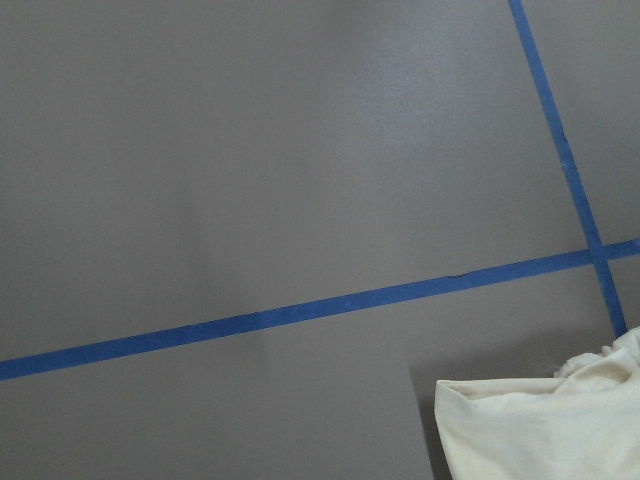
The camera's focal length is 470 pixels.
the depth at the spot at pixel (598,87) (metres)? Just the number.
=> 0.324
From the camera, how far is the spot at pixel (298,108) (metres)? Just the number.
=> 0.297
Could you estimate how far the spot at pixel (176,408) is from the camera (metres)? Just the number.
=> 0.254
